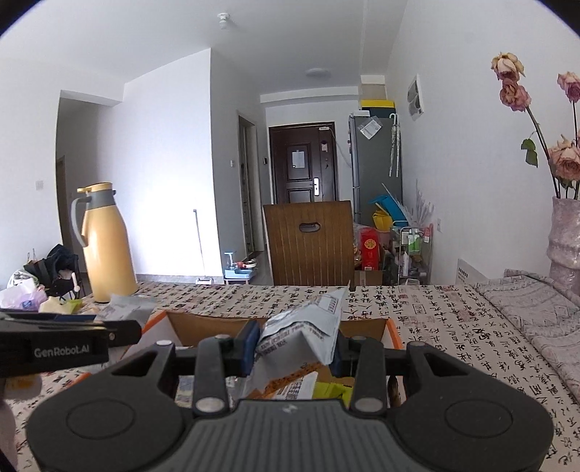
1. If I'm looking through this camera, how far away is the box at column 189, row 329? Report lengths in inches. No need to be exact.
15 inches
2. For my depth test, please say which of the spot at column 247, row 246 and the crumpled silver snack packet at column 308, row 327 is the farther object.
the spot at column 247, row 246
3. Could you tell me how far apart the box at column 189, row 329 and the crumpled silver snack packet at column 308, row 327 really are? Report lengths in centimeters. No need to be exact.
32 centimeters
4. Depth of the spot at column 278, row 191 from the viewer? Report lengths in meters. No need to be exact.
4.67 meters
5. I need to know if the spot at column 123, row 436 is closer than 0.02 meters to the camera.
no
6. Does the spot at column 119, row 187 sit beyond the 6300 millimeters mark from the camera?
no
